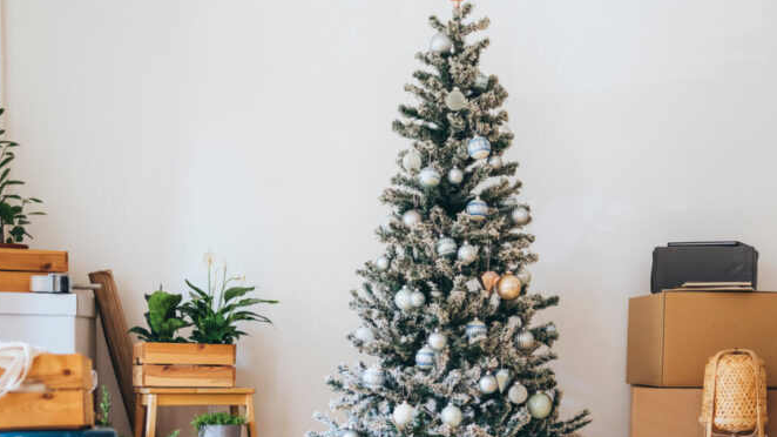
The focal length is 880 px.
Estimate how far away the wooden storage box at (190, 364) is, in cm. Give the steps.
Edge pixels: (134, 364), (234, 364)
True span ≈ 35.5 cm
Span in pixels = 234 − 134 = 100 px
Distance from the camera = focal length × true span / span in pixels = 880 × 35.5 / 100 = 312.4 cm
